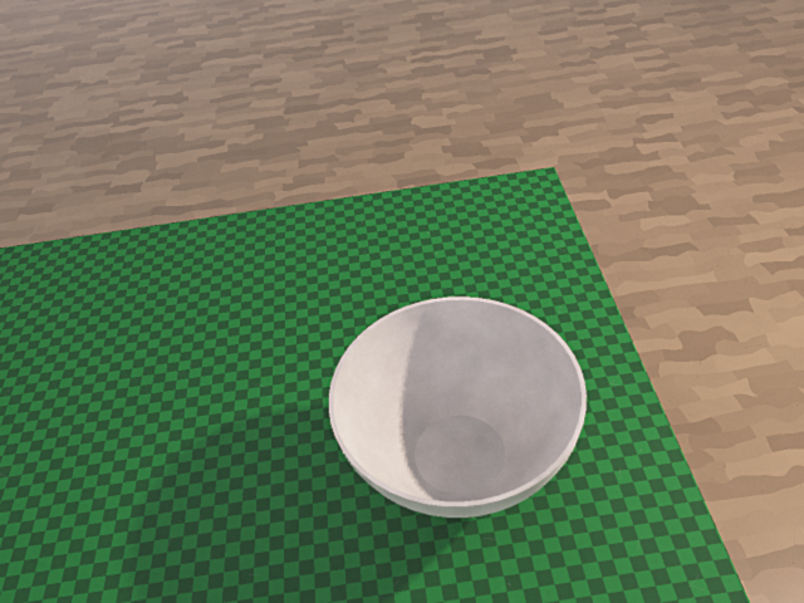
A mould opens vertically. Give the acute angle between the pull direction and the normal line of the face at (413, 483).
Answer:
About 45 deg
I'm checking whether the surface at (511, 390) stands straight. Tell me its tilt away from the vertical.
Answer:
About 39 deg
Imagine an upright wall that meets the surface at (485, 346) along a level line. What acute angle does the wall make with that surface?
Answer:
About 30 deg
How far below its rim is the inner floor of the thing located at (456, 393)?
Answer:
About 78 mm
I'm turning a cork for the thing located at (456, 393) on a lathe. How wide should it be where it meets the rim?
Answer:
About 160 mm
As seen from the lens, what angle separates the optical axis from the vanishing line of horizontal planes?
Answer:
About 46 deg
